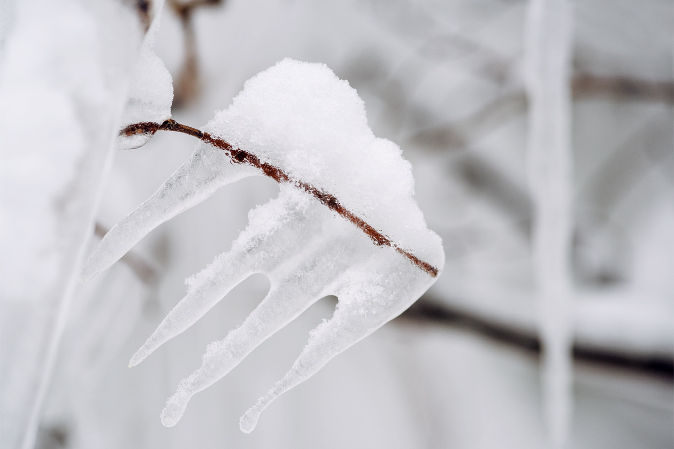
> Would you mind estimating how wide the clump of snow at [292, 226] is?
I'd say 3.4 inches.
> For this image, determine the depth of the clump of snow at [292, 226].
Its depth is about 4.8 inches.
